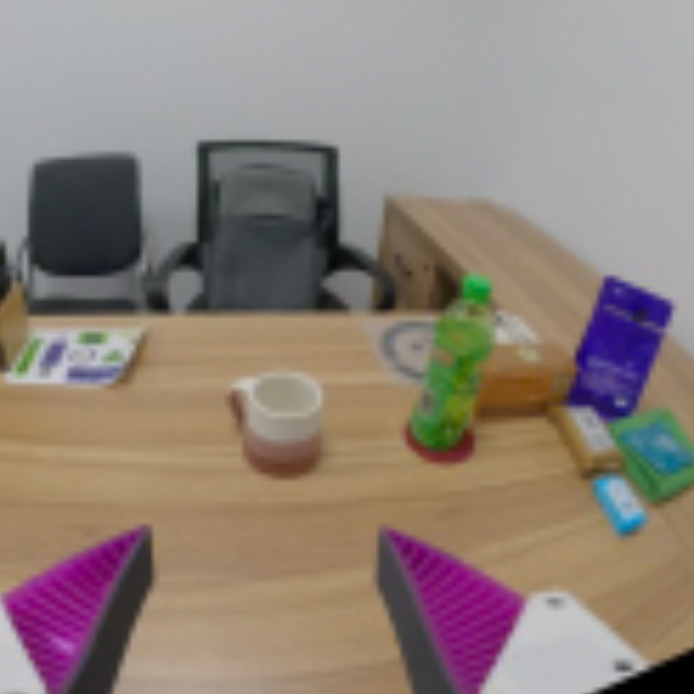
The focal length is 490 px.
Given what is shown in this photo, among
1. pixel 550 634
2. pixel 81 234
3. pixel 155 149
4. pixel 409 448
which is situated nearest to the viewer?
pixel 550 634

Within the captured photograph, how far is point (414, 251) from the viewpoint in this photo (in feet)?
4.315

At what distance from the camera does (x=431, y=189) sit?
1885 millimetres

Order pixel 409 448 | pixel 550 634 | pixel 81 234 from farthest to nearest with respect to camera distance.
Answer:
pixel 81 234
pixel 409 448
pixel 550 634

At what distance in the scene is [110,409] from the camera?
535 mm

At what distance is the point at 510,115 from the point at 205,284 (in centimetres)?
116.3

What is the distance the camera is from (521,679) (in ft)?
0.225

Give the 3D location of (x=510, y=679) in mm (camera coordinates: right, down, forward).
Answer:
(32, 59, 69)

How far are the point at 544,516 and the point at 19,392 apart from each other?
648mm

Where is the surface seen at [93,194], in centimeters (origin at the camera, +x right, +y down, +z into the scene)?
(-77.4, -48.1, 133.6)

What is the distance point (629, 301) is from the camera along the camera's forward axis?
0.587 metres

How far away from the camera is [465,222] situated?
135.1 centimetres

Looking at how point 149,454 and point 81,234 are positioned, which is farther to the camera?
point 81,234

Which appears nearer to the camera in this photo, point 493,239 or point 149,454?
point 149,454

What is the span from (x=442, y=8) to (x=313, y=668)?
6.414 ft

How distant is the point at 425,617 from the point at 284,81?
175.0 cm

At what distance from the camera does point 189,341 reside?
2.234 ft

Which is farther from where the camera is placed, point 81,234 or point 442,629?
point 81,234

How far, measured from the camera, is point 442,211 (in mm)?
1416

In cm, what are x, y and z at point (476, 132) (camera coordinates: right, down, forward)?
(52.3, -80.5, 171.7)

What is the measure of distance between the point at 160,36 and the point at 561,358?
1.551 m

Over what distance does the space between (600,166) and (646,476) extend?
950 mm

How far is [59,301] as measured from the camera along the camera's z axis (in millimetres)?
1412
